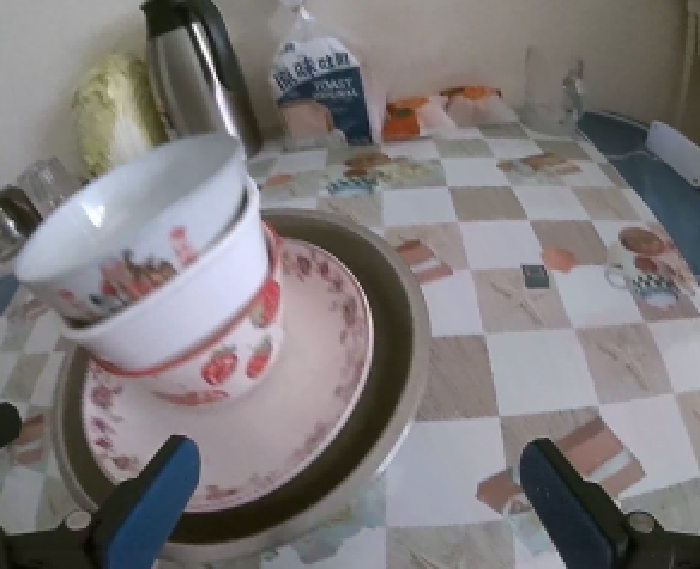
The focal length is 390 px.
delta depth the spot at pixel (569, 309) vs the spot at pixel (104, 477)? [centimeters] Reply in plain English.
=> The spot at pixel (569, 309) is more remote from the camera than the spot at pixel (104, 477) by 9.9 cm.
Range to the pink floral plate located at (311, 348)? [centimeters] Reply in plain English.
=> The camera is separated from the pink floral plate located at (311, 348) by 21.3 cm.
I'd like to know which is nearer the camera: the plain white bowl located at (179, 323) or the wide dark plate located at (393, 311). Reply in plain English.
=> The nearer to the camera, of the plain white bowl located at (179, 323) and the wide dark plate located at (393, 311), is the plain white bowl.
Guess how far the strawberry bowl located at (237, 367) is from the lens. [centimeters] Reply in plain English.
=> In camera coordinates, the strawberry bowl located at (237, 367) has a depth of 16.4 cm.
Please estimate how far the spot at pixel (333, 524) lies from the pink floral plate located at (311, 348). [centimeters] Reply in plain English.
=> The pink floral plate located at (311, 348) lies at a distance from the spot at pixel (333, 524) of about 9.8 cm.
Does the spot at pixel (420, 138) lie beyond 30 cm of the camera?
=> yes
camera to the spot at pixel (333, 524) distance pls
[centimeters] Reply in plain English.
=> Along the camera's viewing axis, the spot at pixel (333, 524) is 17.1 cm out.
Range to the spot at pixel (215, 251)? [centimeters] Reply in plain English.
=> The spot at pixel (215, 251) is at a depth of 12.9 cm.
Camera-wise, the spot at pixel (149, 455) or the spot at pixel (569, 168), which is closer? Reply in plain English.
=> The nearer to the camera, of the spot at pixel (149, 455) and the spot at pixel (569, 168), is the spot at pixel (149, 455).
